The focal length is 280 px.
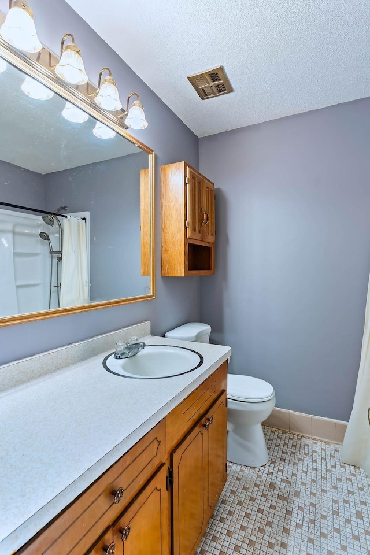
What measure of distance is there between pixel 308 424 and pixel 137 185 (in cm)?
206

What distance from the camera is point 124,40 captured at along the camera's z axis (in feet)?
4.59

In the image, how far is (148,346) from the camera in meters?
1.45

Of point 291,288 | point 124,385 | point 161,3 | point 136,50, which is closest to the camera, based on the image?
point 124,385

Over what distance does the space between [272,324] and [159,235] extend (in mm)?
1113

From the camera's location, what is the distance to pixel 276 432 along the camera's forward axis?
2137mm

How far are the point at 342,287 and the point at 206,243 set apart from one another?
101 cm

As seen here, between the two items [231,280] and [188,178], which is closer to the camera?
[188,178]

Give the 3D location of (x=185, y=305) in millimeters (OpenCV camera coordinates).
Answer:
(2, 223, 2232)

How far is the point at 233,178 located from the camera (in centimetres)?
231

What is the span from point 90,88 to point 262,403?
191cm

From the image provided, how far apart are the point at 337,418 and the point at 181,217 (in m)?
1.79

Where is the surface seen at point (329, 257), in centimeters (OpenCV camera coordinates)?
(103, -14, 199)

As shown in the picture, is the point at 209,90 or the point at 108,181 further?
the point at 209,90

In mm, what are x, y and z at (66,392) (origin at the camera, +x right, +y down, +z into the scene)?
(-398, 384, 940)

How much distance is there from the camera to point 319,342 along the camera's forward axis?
2.04 meters

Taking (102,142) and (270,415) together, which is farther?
(270,415)

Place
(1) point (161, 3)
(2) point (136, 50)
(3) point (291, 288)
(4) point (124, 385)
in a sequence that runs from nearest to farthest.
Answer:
1. (4) point (124, 385)
2. (1) point (161, 3)
3. (2) point (136, 50)
4. (3) point (291, 288)

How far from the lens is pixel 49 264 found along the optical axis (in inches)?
44.8

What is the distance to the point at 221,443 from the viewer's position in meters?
1.40

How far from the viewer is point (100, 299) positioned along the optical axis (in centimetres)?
138

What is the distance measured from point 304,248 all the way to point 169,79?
1.43 metres

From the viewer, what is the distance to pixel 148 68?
1584 millimetres
